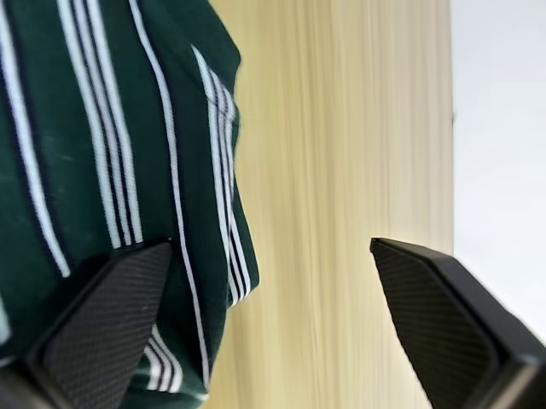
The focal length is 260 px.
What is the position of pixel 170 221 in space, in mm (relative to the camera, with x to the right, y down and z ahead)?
(-38, 0, 96)

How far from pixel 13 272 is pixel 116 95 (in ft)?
0.18

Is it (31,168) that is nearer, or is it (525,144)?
(31,168)

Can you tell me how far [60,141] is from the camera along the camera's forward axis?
6.9 cm

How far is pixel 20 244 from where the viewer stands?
0.06 meters

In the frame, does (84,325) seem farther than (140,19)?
No

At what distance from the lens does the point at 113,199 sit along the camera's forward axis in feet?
0.27

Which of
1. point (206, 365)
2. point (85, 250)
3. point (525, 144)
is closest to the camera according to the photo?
point (85, 250)

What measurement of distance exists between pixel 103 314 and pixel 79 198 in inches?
1.35

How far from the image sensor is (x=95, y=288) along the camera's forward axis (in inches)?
2.34

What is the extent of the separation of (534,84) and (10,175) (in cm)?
65.1

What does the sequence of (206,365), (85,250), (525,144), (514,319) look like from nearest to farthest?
(514,319) → (85,250) → (206,365) → (525,144)

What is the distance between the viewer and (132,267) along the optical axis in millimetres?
72

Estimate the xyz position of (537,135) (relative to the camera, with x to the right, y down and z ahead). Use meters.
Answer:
(0.445, -0.144, 0.429)

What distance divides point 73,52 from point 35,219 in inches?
1.81

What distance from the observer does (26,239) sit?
0.07m

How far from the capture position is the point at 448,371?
0.06 metres

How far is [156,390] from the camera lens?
93mm

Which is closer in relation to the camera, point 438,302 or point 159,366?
point 438,302

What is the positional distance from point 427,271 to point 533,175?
56.1cm

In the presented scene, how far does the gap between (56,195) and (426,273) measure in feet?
0.33

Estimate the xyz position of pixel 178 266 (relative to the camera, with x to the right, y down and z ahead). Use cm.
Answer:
(-3.6, 1.8, 9.9)

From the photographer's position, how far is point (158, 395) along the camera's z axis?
0.305 ft
